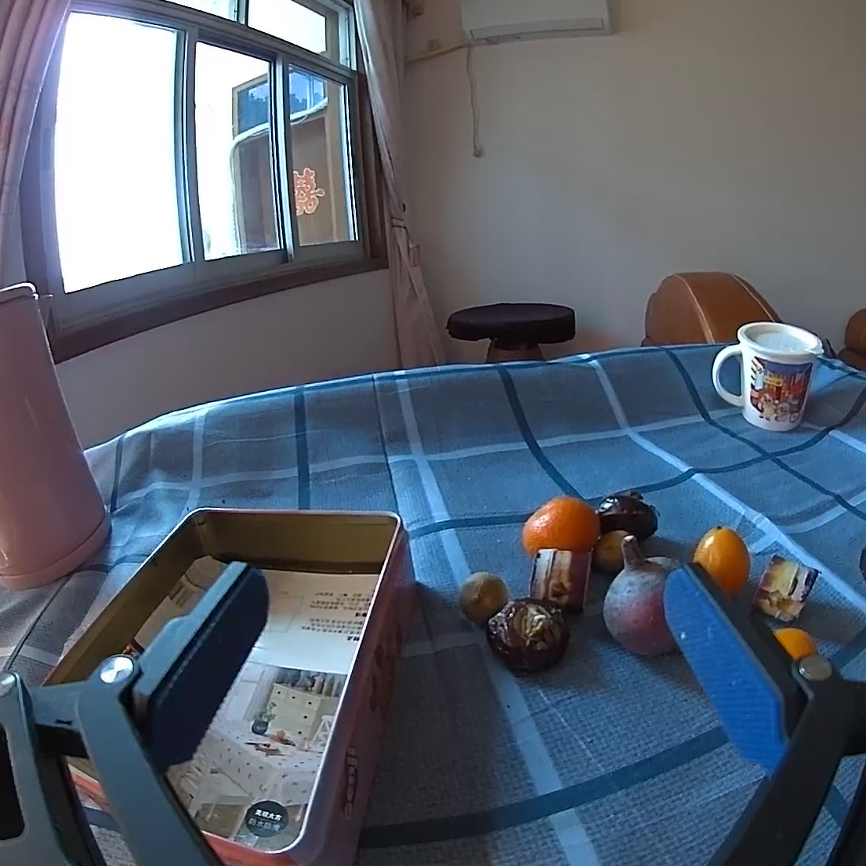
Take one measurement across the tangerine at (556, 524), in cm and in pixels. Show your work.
Physical span ≈ 4.6 cm
Edges: (523, 528), (599, 521)
Span in the image = √((599 - 523)² + (528 - 521)²) = 76 px
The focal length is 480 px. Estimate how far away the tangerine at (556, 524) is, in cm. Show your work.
Distance from the camera = focal length · physical span / span in the image = 480 · 4.6 / 76 = 29.1 cm
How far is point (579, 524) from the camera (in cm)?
27.3
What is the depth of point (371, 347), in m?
2.28
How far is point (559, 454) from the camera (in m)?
0.43
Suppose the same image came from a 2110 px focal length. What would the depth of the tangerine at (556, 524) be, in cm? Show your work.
Distance from the camera = focal length · physical span / span in the image = 2110 · 4.6 / 76 = 127.7 cm
